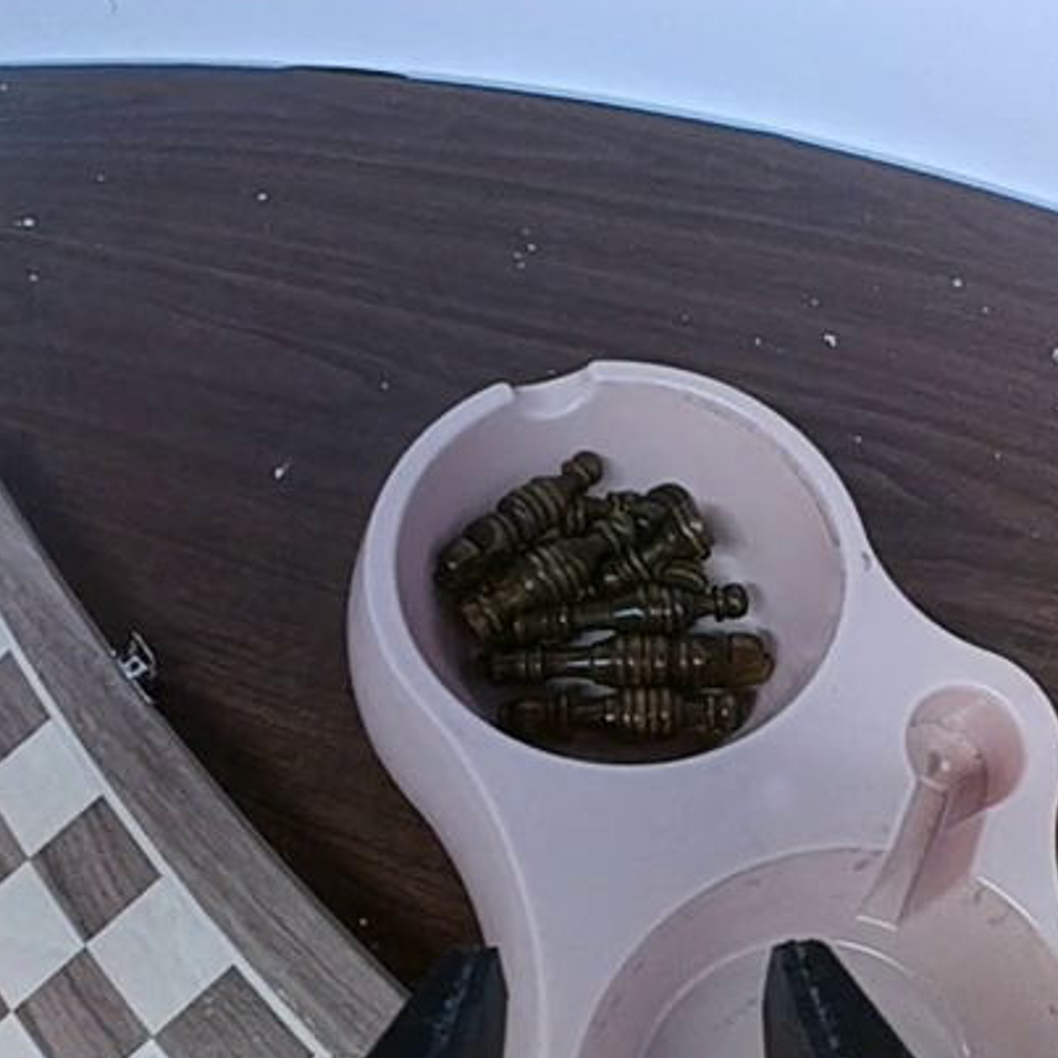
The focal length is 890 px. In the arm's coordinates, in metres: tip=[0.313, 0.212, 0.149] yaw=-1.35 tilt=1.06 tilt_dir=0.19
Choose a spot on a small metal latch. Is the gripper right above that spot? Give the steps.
Small metal latch: pixel (140, 668)
Spot straight below the gripper: (616, 1033)
Error right in the picture: about -0.143 m
Error up in the picture: about 0.097 m
Picture right, in the arm's axes = (cos(yaw), sin(yaw)) = (cos(-1.35), sin(-1.35)) = (0.219, -0.976)
Picture up, in the arm's axes = (-sin(yaw), cos(yaw)) = (0.976, 0.219)
Move = error right * picture right + error up * picture up = -0.143 * (0.219, -0.976) + 0.097 * (0.976, 0.219) = (0.063, 0.161) m
Target = tip + move = (0.313, 0.212) + (0.063, 0.161) = (0.376, 0.373) m
Distance to move = sqrt(0.063^2 + 0.161^2) = 0.173 m
Lined up (within 0.02 m)? 0.173 >= 0.02, so no
